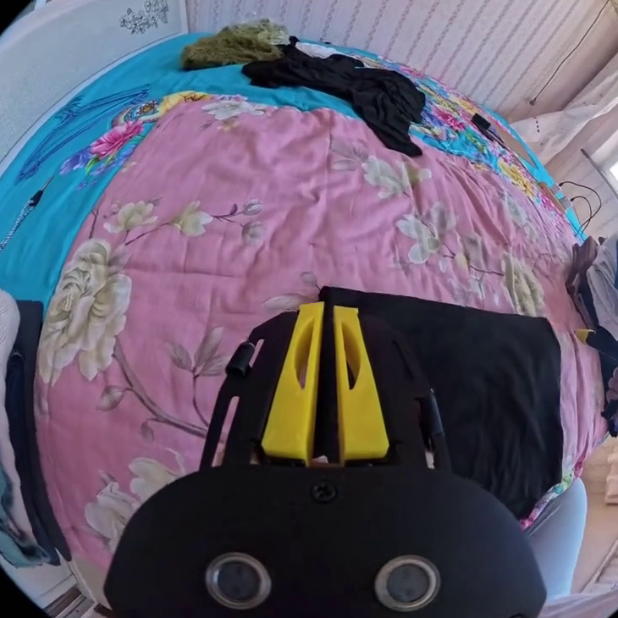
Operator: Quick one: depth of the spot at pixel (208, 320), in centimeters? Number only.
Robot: 23.2
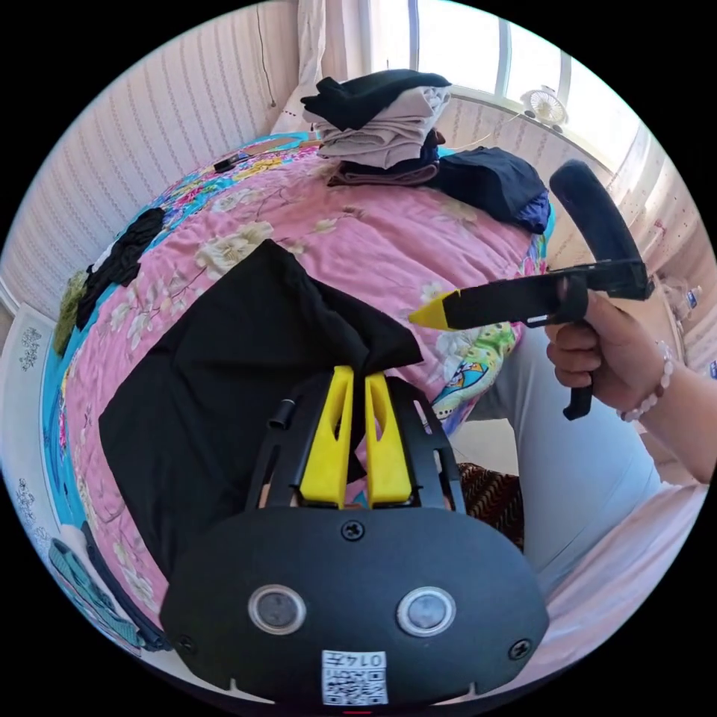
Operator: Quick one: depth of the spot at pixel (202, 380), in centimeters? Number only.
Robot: 22.8
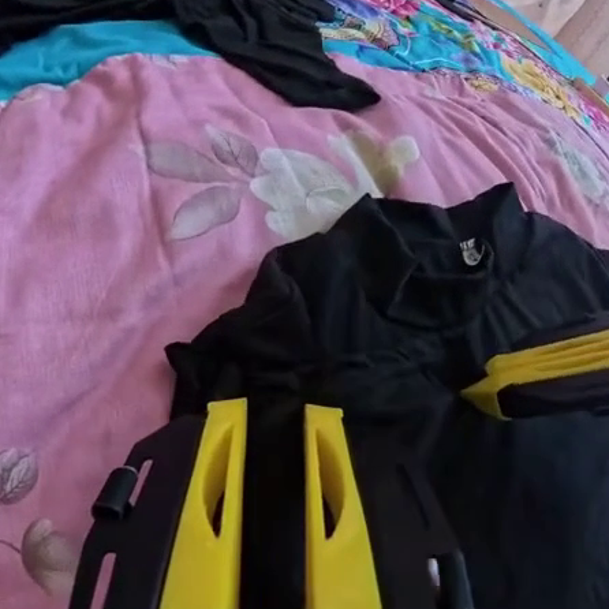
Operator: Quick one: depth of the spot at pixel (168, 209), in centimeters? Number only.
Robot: 21.7
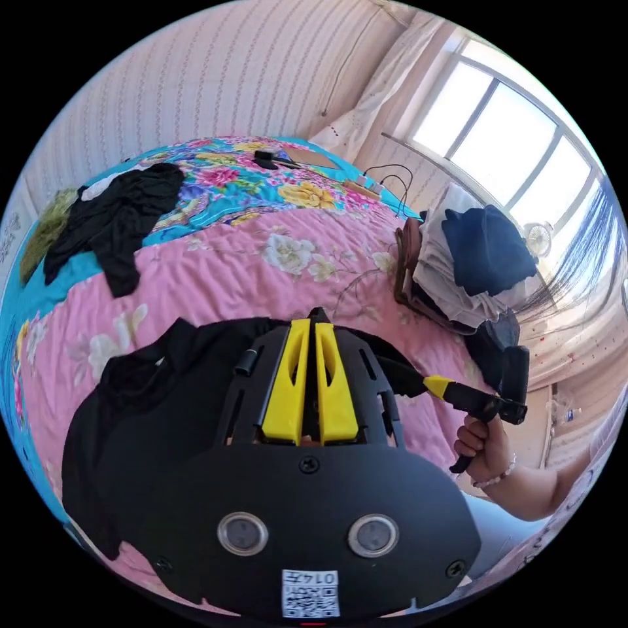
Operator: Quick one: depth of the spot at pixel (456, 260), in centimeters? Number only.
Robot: 27.3
